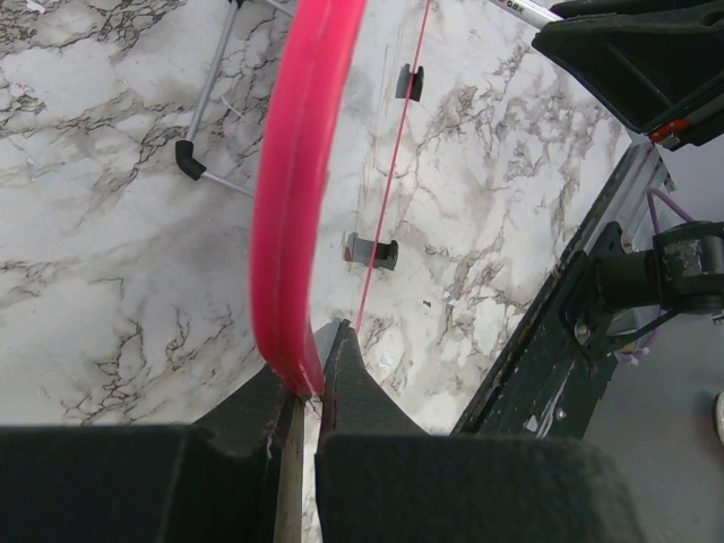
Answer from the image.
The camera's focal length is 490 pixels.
- Estimate the camera's range to the spot at (28, 335). A rough figure will do.
- 9 inches
- Estimate the camera's range to the spot at (666, 67). A rough figure will do.
- 10 inches
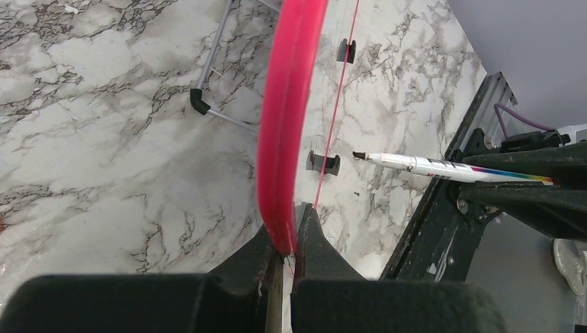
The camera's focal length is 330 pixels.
- Estimate the camera's range to the spot at (567, 314). A rough figure will do.
- 27 inches
- Estimate the camera's range to the spot at (333, 268). A rough figure will do.
- 3 inches
